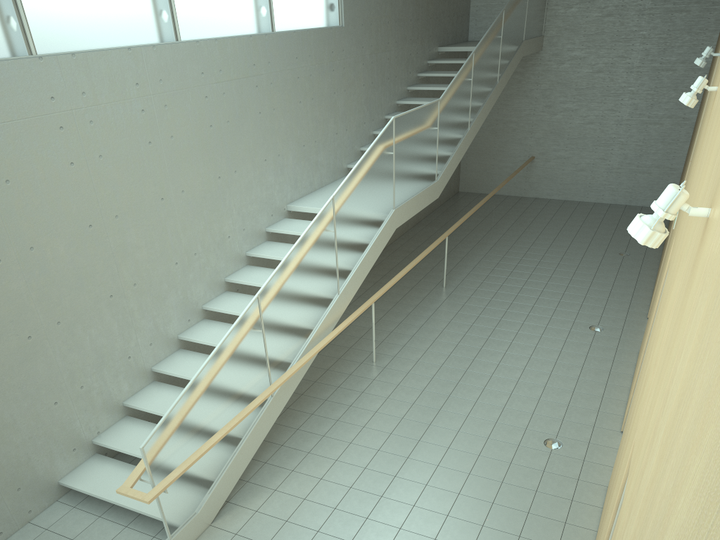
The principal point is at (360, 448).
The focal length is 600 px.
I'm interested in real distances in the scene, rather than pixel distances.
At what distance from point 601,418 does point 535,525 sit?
195cm

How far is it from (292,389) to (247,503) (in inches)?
51.2

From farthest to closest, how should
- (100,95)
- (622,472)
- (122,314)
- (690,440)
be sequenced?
(122,314), (100,95), (622,472), (690,440)

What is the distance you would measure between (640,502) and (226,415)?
13.5 ft

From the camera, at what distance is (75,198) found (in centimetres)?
512

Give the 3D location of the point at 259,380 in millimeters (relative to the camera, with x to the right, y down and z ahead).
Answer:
(-934, -641, 5566)

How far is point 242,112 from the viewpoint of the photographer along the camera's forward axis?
676 cm

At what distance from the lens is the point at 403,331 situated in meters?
8.37

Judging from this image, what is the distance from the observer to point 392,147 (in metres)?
6.95

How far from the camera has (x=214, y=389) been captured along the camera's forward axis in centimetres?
497

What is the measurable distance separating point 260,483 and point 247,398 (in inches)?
34.2

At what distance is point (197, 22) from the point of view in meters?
5.92

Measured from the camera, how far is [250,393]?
18.0 feet

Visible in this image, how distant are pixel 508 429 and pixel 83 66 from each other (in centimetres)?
506

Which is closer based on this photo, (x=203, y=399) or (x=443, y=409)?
(x=203, y=399)

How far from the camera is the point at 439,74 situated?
10549mm

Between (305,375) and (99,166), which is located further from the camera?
(305,375)

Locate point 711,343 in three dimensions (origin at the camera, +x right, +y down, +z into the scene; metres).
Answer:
(0.59, -0.18, 1.00)

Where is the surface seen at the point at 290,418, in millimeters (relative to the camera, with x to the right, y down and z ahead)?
(-785, -346, 6703)

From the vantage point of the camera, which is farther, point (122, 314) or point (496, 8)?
point (496, 8)

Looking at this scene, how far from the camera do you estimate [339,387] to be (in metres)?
7.21

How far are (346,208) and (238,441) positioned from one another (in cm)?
277

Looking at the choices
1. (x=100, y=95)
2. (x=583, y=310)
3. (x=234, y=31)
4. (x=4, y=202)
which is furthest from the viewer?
(x=583, y=310)
